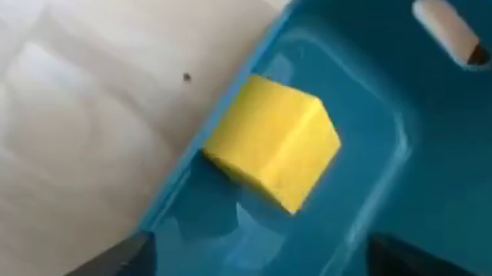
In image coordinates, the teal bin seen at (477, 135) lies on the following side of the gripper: right.
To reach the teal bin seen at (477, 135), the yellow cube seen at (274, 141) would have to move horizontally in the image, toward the right.
